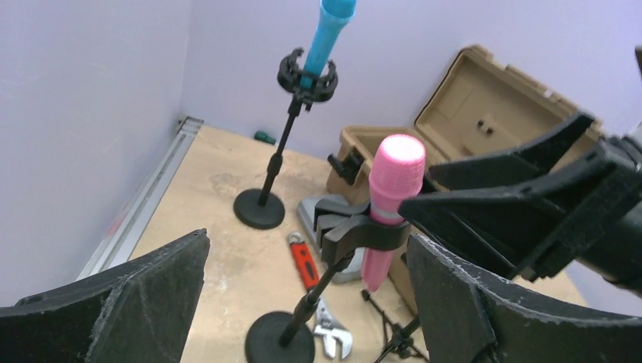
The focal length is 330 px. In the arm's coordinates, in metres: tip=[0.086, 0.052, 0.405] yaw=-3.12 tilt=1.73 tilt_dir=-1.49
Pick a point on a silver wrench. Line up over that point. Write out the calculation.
Silver wrench: at (328, 328)
Going straight down, the gripper lands: below the picture
Offset right in the picture: about 0.152 m
Offset up in the picture: about 0.173 m
Picture right, in the arm's axes = (cos(yaw), sin(yaw)) = (cos(-3.12), sin(-3.12)) = (-1.000, -0.022)
Picture up, in the arm's axes = (-sin(yaw), cos(yaw)) = (0.022, -1.000)
Move = offset right * picture right + offset up * picture up = 0.152 * (-1.000, -0.022) + 0.173 * (0.022, -1.000) = (-0.148, -0.176) m
Goal = tip + move = (0.086, 0.052) + (-0.148, -0.176) = (-0.062, -0.124) m
Distance to move = sqrt((-0.148)^2 + (-0.176)^2) = 0.230 m
Lined up before the move (within 0.02 m)? 0.230 >= 0.02, so no
